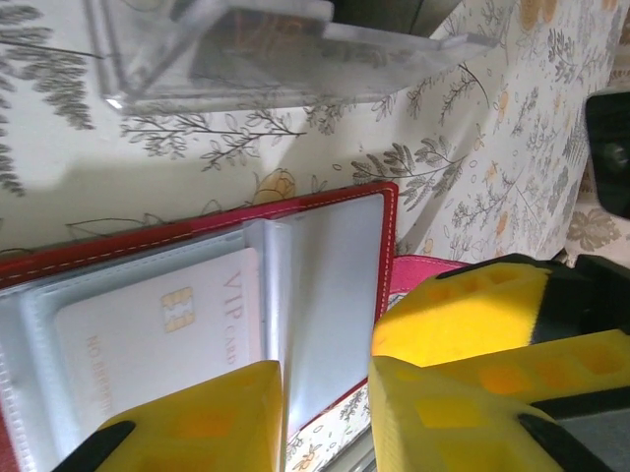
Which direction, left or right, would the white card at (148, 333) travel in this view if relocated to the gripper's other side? right
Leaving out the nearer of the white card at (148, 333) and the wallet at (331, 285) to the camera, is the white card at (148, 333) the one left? no
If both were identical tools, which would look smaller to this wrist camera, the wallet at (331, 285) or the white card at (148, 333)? the wallet
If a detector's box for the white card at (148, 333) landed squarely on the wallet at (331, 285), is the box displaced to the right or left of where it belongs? right
